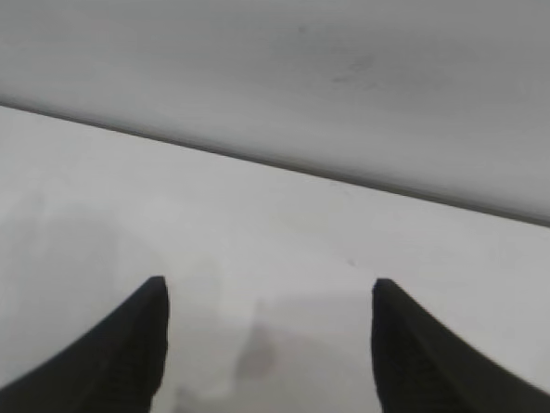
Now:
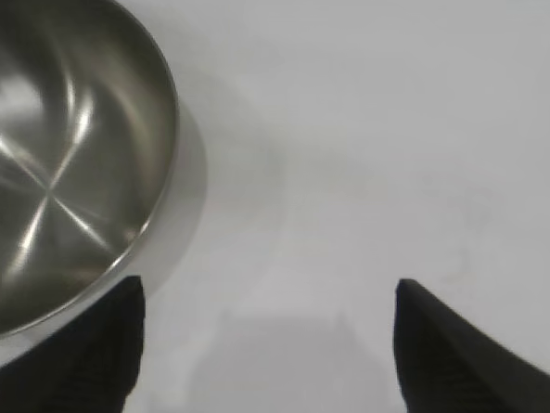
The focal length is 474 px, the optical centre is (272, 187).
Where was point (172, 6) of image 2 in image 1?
[271, 282]
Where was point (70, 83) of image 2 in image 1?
out of view
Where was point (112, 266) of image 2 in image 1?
out of view
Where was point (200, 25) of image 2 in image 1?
[307, 321]
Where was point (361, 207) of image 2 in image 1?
out of view
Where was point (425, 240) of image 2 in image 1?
out of view
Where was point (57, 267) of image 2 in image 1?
out of view
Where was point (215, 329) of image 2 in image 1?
out of view
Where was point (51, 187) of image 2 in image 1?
out of view
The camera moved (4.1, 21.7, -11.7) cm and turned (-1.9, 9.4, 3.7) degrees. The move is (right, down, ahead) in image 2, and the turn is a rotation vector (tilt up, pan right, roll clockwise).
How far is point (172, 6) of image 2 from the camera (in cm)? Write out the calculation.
In image 1: (271, 282)
Lens distortion: small
Without the rotation = (271, 282) rotated by (1.9, -9.4, -3.7) degrees = (199, 269)
Parallax in y = 269 − 6 = 263 px
Pixels from centre = 269 − 187 = 82 px
Depth = (focal length × move down − pixels from centre × move ahead) ÷ parallax = (474 × 21.7 − 82 × (-11.7)) ÷ 263 = (10285.8 − (-959.4)) ÷ 263 = 11245.2 ÷ 263 = 42.8 cm
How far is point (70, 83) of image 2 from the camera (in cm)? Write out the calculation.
In image 1: out of view, so can't triangulate
Estimated depth ≈ 35.9 cm
